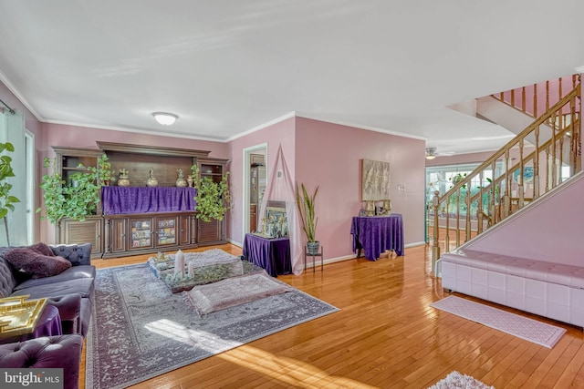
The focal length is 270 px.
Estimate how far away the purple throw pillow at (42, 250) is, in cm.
307.0
